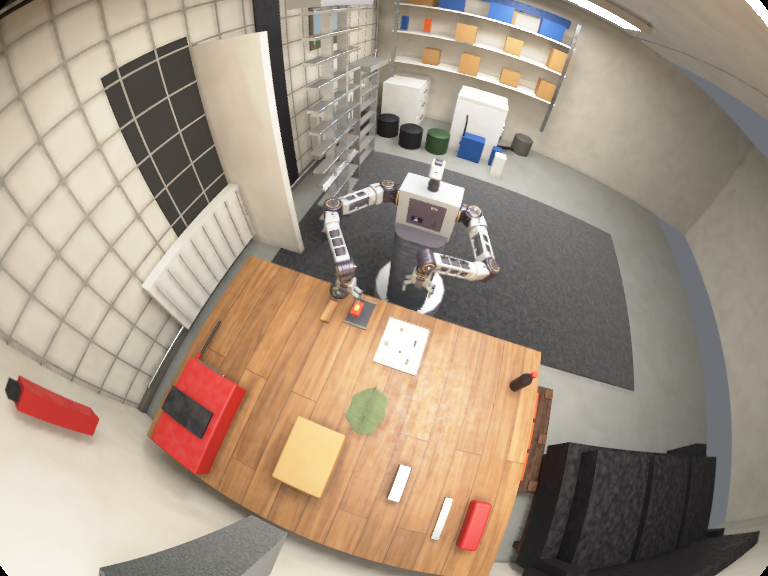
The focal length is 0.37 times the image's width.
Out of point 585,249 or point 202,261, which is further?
point 585,249

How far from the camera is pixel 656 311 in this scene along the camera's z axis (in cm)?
272.5

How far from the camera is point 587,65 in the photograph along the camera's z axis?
2.800 metres

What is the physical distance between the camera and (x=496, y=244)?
9.974 feet

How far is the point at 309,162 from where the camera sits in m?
3.575

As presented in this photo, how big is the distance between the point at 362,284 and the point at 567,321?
7.061ft

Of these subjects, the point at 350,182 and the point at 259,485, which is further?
the point at 350,182

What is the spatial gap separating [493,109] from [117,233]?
4545 millimetres

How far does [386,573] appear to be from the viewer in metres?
0.970

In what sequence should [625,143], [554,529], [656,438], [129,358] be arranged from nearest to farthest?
[554,529], [129,358], [656,438], [625,143]

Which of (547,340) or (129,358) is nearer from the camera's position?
(129,358)

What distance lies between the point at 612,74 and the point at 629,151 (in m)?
1.556

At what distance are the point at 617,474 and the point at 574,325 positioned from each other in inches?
66.19

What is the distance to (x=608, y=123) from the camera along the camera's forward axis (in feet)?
11.141

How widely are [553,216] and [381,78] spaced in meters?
3.964

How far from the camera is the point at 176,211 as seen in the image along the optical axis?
1.769m

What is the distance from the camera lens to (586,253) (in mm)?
3125

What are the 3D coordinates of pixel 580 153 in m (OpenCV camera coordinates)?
(3.759, -2.573, 4.137)

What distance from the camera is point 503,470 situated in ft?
3.650

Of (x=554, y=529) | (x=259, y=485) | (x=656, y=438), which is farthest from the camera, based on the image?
(x=656, y=438)

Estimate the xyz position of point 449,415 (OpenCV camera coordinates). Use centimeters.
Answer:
(31.8, 61.8, 126.7)

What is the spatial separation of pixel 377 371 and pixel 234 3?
2.892 meters

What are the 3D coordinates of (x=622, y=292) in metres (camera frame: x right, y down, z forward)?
(3.119, 0.059, 2.824)
